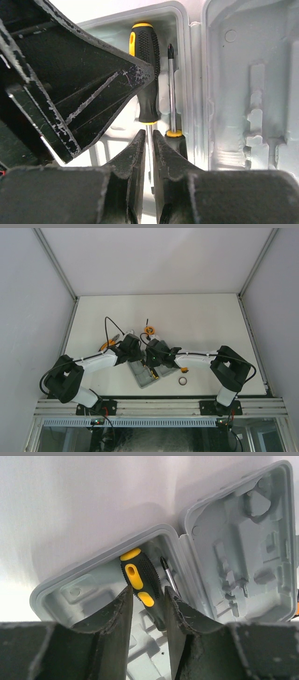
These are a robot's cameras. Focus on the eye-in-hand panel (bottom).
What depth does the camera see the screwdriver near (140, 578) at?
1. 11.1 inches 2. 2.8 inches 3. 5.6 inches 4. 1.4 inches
3
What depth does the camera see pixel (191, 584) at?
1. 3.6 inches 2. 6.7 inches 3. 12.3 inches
2
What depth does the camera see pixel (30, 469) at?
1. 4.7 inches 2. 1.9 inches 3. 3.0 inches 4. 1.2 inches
1
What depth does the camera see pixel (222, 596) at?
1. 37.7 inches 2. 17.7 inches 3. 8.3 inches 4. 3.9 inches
3
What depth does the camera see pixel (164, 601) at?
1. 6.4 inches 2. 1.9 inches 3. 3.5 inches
1
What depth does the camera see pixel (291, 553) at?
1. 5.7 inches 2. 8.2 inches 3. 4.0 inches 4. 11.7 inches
2
